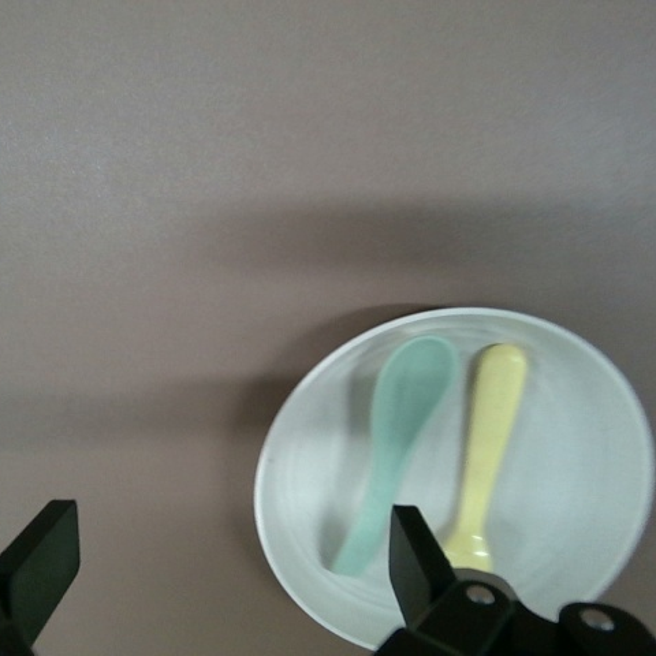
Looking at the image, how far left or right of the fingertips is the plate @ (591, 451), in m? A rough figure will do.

0.18 metres to the right.

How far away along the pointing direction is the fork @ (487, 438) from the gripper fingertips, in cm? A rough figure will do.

About 11 centimetres.

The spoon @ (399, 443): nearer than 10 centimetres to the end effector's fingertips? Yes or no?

No.

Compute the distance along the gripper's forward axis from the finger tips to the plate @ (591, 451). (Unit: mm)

About 120 millimetres.

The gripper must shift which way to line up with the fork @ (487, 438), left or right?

Right.

